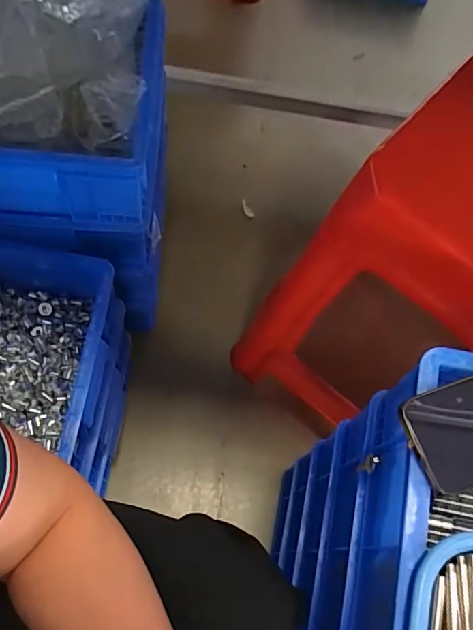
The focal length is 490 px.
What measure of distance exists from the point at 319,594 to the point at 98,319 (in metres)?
0.402

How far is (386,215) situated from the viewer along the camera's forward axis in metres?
0.518

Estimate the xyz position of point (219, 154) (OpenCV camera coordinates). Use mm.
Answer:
(-45, -366, 1280)

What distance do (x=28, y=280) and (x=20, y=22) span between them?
0.277m

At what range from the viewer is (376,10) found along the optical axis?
55.40 inches

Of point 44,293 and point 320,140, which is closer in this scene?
point 44,293

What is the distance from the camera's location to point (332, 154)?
1246mm

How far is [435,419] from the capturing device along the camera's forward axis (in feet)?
1.181

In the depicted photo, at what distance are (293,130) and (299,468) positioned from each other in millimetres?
801

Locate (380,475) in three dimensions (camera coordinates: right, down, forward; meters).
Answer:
(0.129, 0.145, 0.417)

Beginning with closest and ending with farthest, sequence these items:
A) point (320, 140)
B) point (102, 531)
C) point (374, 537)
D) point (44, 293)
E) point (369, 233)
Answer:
point (102, 531), point (374, 537), point (369, 233), point (44, 293), point (320, 140)

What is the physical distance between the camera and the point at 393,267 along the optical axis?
1.782ft

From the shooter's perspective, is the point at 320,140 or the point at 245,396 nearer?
the point at 245,396

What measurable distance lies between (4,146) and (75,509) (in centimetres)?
41.1

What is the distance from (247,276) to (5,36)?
53.6 centimetres

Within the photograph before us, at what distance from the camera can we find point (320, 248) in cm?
60.3

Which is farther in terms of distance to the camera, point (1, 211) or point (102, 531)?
point (1, 211)

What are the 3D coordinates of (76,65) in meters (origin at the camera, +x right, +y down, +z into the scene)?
(-0.184, -0.273, 0.621)

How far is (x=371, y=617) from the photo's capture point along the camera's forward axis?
367mm

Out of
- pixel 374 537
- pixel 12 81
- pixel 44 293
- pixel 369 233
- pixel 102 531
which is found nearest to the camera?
pixel 102 531

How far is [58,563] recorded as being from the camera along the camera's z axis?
0.988ft

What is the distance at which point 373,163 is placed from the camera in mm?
535

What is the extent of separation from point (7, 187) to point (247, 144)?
77.3 centimetres
